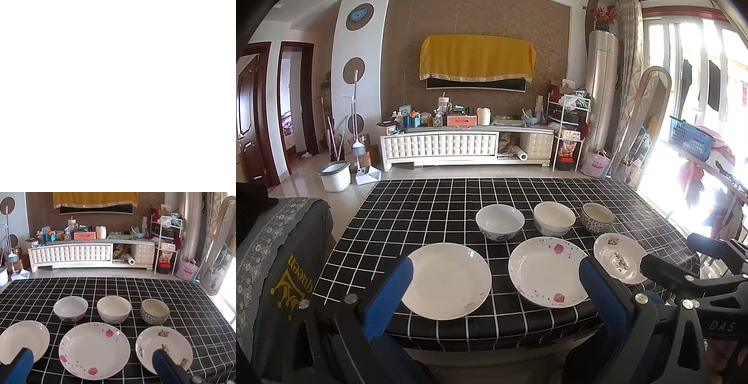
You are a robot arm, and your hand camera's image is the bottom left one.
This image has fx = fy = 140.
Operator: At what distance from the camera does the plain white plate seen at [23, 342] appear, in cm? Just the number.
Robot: 32.1
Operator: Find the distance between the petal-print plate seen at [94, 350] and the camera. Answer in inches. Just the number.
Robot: 13.4
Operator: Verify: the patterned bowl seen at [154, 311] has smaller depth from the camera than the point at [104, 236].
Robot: yes
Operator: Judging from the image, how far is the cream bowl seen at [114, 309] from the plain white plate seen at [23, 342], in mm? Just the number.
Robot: 308
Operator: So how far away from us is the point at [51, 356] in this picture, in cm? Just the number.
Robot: 30.6
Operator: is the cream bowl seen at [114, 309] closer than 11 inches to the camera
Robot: no
